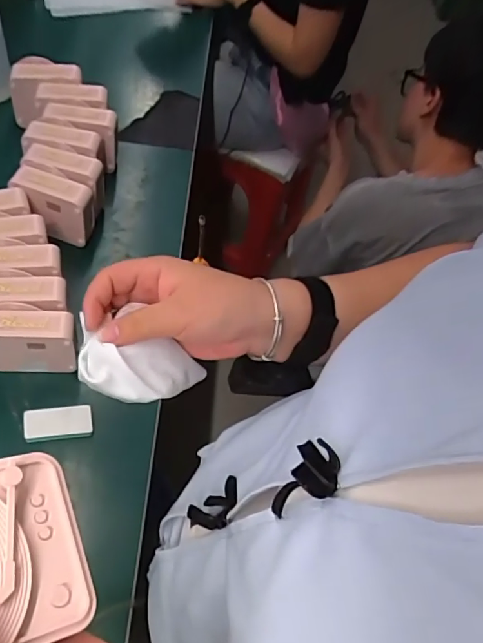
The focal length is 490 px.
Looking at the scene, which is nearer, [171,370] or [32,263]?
[171,370]

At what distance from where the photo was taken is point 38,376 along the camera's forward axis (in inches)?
25.96

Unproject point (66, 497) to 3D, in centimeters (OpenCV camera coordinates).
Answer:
(-9.9, 10.0, 25.4)

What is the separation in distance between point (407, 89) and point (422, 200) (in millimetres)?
263

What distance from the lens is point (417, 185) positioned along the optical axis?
3.399 feet

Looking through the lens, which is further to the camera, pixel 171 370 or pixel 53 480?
pixel 171 370

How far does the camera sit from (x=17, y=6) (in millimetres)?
1080

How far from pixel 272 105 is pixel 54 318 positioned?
0.84 meters

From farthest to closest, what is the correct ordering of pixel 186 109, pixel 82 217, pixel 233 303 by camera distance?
pixel 186 109
pixel 82 217
pixel 233 303

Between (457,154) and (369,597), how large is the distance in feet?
3.48

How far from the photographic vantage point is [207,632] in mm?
302

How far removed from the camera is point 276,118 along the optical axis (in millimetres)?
1257

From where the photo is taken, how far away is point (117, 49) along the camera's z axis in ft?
3.99

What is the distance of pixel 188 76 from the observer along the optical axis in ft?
3.84

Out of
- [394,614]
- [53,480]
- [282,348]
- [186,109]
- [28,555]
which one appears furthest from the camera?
[186,109]

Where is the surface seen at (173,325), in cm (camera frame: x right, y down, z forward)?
(-5.1, 0.5, 34.4)

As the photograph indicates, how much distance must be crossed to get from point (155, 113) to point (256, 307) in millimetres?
753

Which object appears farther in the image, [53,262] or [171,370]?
[53,262]

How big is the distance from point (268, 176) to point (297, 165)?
0.595 ft

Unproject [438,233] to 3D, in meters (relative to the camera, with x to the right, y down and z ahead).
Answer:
(0.346, -0.152, 1.035)

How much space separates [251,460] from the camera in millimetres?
356

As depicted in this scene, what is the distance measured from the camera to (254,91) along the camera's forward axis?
1.24m

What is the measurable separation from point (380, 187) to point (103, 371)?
834 mm
